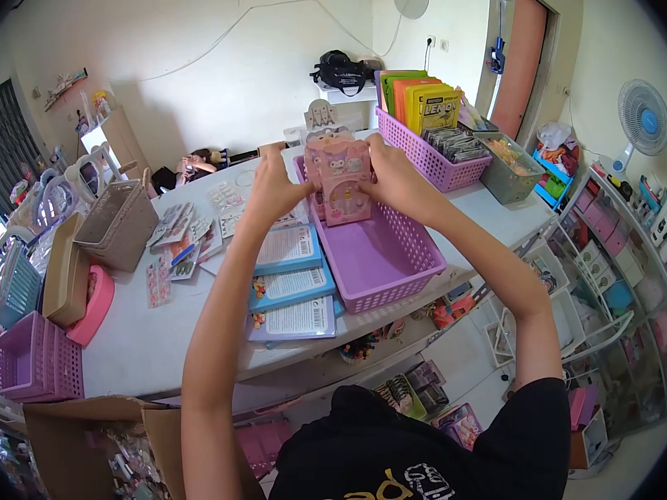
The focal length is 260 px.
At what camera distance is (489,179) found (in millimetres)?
412

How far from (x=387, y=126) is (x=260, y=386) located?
73.1 cm

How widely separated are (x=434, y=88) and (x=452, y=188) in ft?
0.597

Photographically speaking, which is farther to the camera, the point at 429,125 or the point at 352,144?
the point at 429,125

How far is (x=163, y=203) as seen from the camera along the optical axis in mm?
421

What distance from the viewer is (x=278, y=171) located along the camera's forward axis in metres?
0.267

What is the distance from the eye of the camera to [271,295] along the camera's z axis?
27.2 centimetres

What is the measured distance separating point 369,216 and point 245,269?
0.677 feet

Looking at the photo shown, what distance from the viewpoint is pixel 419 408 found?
41.66 inches

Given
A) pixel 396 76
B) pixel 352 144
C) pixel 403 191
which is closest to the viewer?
pixel 403 191

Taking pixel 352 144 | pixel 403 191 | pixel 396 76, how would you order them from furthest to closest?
pixel 396 76
pixel 352 144
pixel 403 191

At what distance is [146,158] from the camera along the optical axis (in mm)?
1816

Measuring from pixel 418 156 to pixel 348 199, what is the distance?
0.620ft

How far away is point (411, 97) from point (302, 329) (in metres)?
0.396

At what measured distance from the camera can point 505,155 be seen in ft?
1.279

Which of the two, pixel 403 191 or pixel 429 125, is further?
pixel 429 125

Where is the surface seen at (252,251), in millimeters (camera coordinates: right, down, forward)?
(-78, 2, 238)

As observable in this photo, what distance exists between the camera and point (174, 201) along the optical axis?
419mm

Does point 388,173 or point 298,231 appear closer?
point 388,173

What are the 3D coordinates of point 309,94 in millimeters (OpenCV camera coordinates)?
(-204, -1388, 1988)

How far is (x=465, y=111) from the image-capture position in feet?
1.502

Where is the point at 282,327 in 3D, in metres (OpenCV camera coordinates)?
(-0.054, 0.084, 0.265)

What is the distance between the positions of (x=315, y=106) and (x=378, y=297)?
0.871 feet
